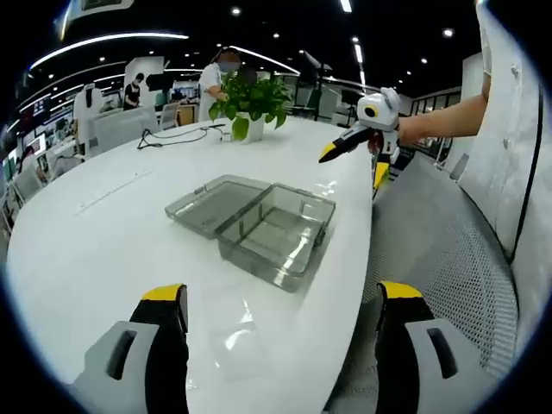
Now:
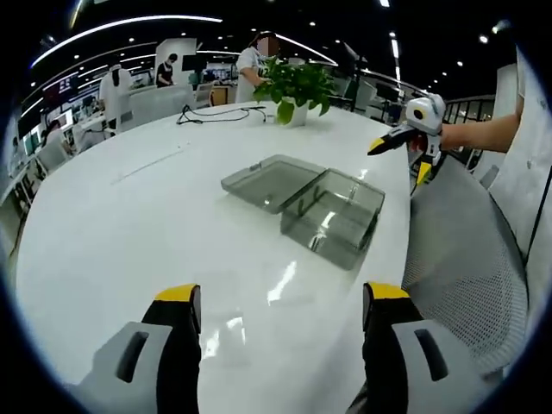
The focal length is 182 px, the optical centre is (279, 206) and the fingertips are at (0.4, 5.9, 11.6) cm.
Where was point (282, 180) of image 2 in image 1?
[227, 202]
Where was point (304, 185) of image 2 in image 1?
[244, 205]
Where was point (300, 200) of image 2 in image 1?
[240, 222]
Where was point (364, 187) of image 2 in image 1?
[312, 199]
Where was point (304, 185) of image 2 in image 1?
[243, 206]
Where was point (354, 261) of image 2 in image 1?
[301, 282]
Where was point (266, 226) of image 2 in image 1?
[207, 252]
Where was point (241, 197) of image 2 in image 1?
[184, 223]
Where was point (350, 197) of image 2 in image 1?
[300, 212]
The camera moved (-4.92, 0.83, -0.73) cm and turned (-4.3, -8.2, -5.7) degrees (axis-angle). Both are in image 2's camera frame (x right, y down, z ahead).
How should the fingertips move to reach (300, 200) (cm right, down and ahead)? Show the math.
In image 1: (240, 222)
Lens distortion: small
With the camera's turn undone = (240, 222) rotated by (4.3, 8.2, 5.7) degrees = (266, 206)
Disparity in x = 266 − 300 = -34 px
Pixels from centre = 266 − 279 = -13 px
Depth = (focal length × move right − pixels from centre × move ahead) ÷ disparity = (182 × (-4.92) − (-13) × (-0.73)) ÷ (-34) = (-895.44 − 9.49) ÷ (-34) = -904.93 ÷ (-34) = 26.6 cm
Right of the camera = (x − centre x) × depth ÷ focal length = (300 − 279) × 26.6 ÷ 182 = 3.1 cm
Down from the camera = (y − centre y) × depth ÷ focal length = (200 − 206) × 26.6 ÷ 182 = -0.9 cm
From the fingertips = (right, down, depth) − fingertips = (3.1, -0.9, 26.6) − (0.4, 5.9, 11.6) = (2.7, -6.8, 15.0) cm
Between the fingers? no
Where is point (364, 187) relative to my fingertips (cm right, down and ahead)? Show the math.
In image 1: (312, 199)
Lens distortion: too large to triangulate
Depth by eye ≈ 30.1 cm
Right of the camera ≈ 15.2 cm
Down from the camera ≈ -3.3 cm
From the fingertips = (right, down, depth) − fingertips = (15.2, -3.3, 30.1) − (0.4, 5.9, 11.6) = (14.8, -9.2, 18.5) cm
Between the fingers? no
